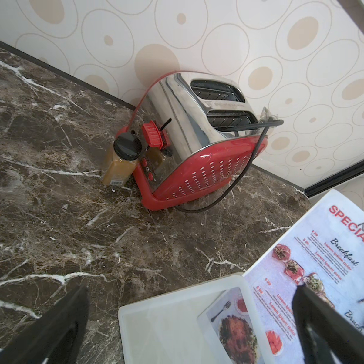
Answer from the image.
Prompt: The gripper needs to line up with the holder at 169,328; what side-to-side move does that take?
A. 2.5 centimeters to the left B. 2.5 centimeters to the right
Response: A.

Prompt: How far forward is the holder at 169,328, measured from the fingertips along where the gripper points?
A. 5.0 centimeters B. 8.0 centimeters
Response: B.

